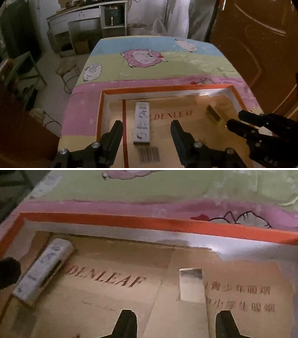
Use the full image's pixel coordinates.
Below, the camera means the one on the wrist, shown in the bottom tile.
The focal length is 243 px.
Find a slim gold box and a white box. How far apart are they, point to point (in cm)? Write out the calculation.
Slim gold box: at (192, 311), depth ≈ 15.6 cm
White box: at (45, 270), depth ≈ 20.4 cm
Offset across the image ≈ 13.6 cm
Depth offset = 20.4 - 15.6 = 4.8 cm
Straight-line distance = sqrt(offset across the image^2 + depth offset^2) = sqrt(13.6^2 + 4.8^2) = 14.4 cm
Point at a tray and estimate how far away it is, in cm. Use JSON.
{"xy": [166, 223], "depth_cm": 19.7}
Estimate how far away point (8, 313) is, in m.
0.19
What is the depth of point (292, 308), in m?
0.16
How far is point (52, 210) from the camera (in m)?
0.29
